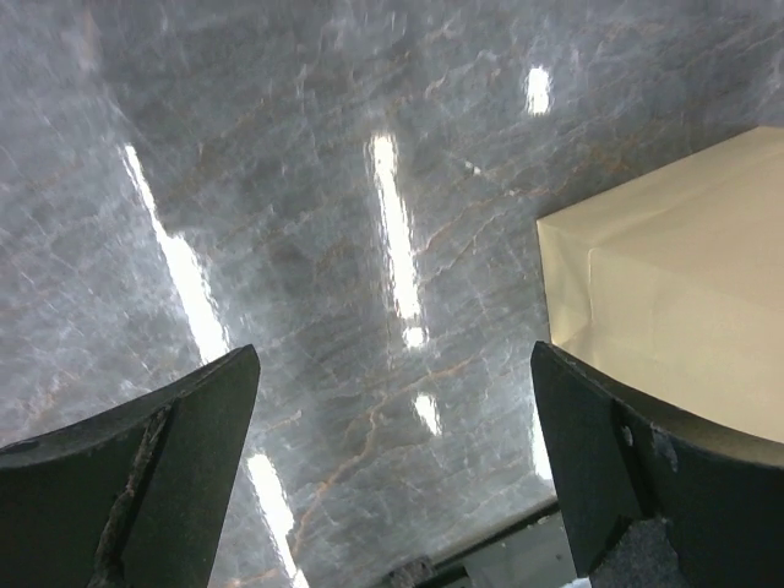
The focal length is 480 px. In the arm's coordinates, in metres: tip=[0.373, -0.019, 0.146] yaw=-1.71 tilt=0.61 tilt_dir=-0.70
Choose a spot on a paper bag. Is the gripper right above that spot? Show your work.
Paper bag: at (663, 266)
Going straight down, the gripper lands at: (310, 244)
Error right in the picture ≈ 0.157 m
Error up in the picture ≈ -0.002 m
Picture right, in the arm's axes = (cos(yaw), sin(yaw)) = (cos(-1.71), sin(-1.71)) = (-0.139, -0.990)
Picture up, in the arm's axes = (-sin(yaw), cos(yaw)) = (0.990, -0.139)
Move = error right × picture right + error up × picture up = 0.157 × (-0.139, -0.990) + (-0.002) × (0.990, -0.139) = (-0.024, -0.155) m
Target = tip + move = (0.373, -0.019) + (-0.024, -0.155) = (0.349, -0.174) m
Length of the move = √((-0.024)² + (-0.155)²) = 0.157 m
Lined up (within 0.02 m)? 0.157 ≥ 0.02, so no
